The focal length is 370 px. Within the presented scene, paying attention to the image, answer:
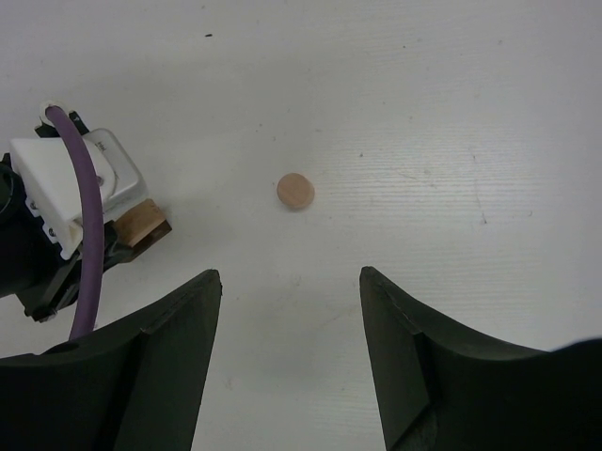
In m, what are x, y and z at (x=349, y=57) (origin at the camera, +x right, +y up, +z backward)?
(0.044, 0.160, -0.346)

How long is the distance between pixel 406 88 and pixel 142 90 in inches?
10.44

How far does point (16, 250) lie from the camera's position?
21.6cm

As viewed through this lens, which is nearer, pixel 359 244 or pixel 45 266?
pixel 45 266

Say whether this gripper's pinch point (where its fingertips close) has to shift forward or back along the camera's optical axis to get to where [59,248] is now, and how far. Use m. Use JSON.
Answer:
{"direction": "forward", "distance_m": 0.069}

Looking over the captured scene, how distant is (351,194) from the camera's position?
1.126 feet

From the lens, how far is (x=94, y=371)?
0.198 feet

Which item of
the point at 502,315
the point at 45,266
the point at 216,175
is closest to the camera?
the point at 45,266

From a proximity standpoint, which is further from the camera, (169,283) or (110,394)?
(169,283)

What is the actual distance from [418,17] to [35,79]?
407 millimetres

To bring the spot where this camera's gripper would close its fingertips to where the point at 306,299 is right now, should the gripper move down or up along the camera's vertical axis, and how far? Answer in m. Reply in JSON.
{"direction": "down", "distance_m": 0.047}

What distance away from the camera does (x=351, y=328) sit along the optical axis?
1.119ft

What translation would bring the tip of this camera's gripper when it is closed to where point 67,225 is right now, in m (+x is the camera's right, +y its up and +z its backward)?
(-0.114, 0.021, -0.037)

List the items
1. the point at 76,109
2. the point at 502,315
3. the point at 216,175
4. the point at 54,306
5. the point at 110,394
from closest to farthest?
the point at 110,394, the point at 54,306, the point at 502,315, the point at 216,175, the point at 76,109

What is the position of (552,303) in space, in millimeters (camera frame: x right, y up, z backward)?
(212, -64, -313)

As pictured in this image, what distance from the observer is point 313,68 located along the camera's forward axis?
13.86 inches

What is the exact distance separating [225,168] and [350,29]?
17.7 centimetres

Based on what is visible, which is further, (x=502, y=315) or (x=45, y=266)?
(x=502, y=315)

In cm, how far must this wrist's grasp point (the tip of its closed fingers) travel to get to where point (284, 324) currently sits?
21.6

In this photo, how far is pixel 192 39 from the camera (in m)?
0.374

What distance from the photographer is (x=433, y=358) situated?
0.066m

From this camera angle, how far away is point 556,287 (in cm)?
31.2

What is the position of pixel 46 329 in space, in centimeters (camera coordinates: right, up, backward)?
(-27.6, -10.9, -39.6)

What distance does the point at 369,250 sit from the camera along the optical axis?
13.36 inches

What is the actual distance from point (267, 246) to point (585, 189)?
0.921 ft

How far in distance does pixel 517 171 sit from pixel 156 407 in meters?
0.334

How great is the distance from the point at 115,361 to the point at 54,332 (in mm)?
411
